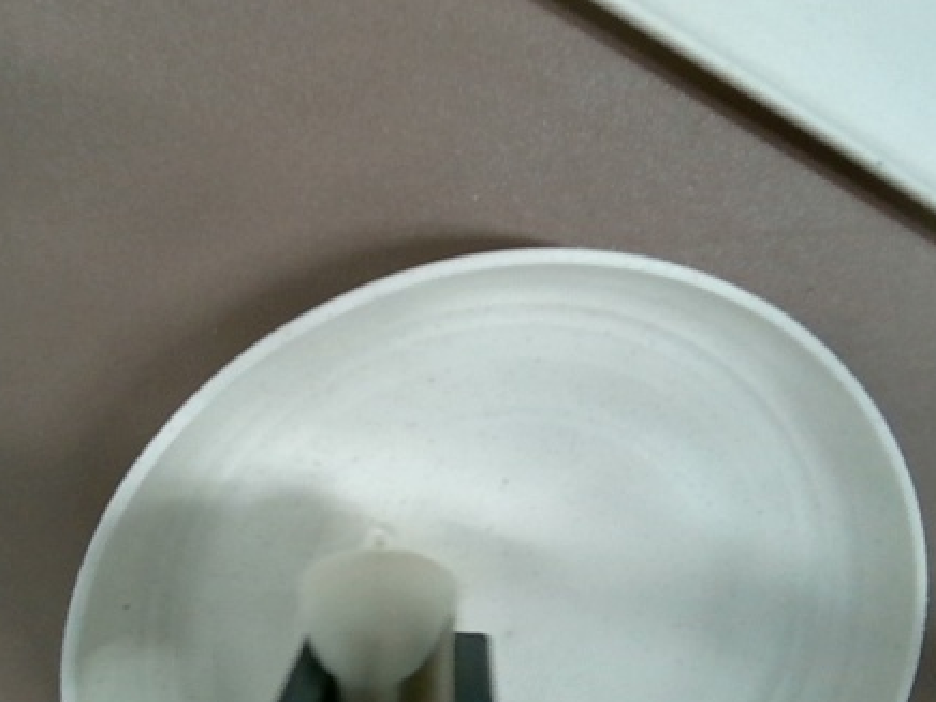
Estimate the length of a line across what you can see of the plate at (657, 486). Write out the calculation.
True span ~ 17.7 cm
Edge pixels: (125, 480), (923, 568)
Apparent span = sqrt((923 - 125)**2 + (568 - 480)**2) = 803 px
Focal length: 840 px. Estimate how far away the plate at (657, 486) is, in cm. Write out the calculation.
Depth = focal length * true span / apparent span = 840 * 17.7 / 803 = 18.5 cm
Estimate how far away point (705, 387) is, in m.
0.182
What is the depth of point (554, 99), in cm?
17.2
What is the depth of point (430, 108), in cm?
16.8
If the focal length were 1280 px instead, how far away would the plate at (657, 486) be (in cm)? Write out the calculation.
Depth = focal length * true span / apparent span = 1280 * 17.7 / 803 = 28.2 cm
